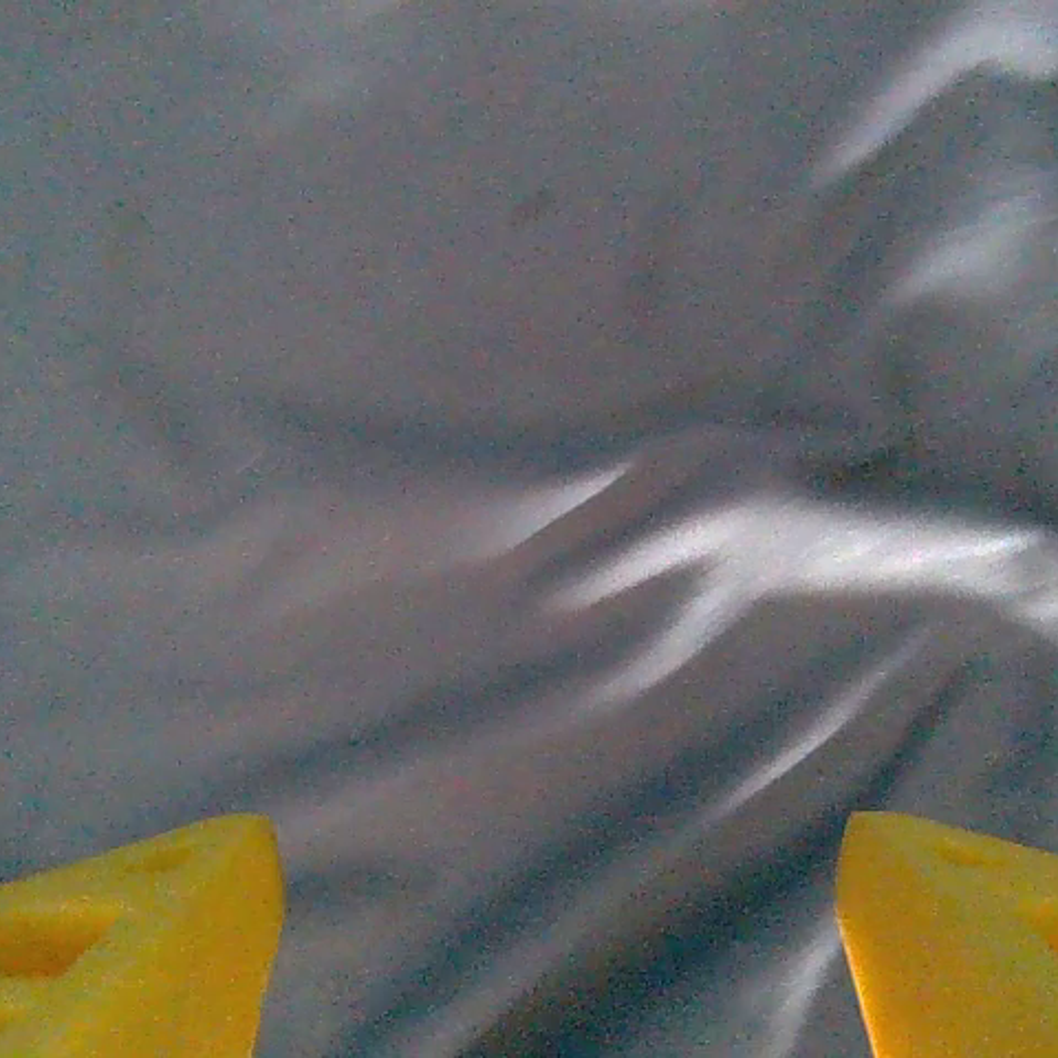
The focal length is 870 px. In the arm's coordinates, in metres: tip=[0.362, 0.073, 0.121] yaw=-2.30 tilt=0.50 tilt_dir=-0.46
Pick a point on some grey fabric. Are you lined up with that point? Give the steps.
Grey fabric: at (549, 452)
Going straight down, the gripper lands at: (625, 695)
Offset right in the picture ≈ -0.017 m
Offset up in the picture ≈ 0.058 m
Picture right, in the arm's axes = (cos(yaw), sin(yaw)) = (cos(-2.30), sin(-2.30)) = (-0.666, -0.746)
Picture up, in the arm's axes = (-sin(yaw), cos(yaw)) = (0.746, -0.666)
Move = offset right × picture right + offset up × picture up = -0.017 × (-0.666, -0.746) + 0.058 × (0.746, -0.666) = (0.055, -0.026) m
Target = tip + move = (0.362, 0.073) + (0.055, -0.026) = (0.417, 0.047) m
Length of the move = √(0.055² + (-0.026)²) = 0.061 m
Lined up (within 0.02 m)? 0.061 ≥ 0.02, so no
